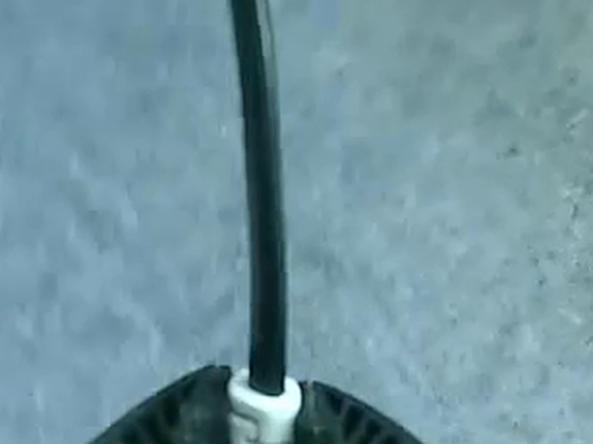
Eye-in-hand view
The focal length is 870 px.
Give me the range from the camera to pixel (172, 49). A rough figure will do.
Its depth is about 25 centimetres.

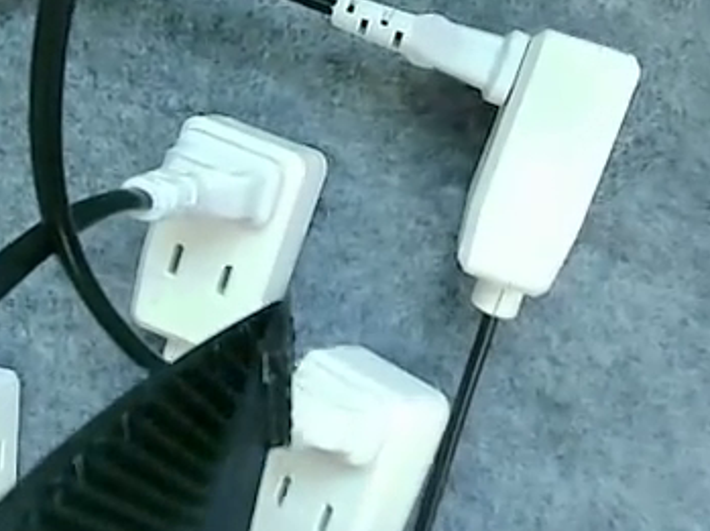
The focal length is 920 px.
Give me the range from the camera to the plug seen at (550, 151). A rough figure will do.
Its depth is about 17 centimetres.

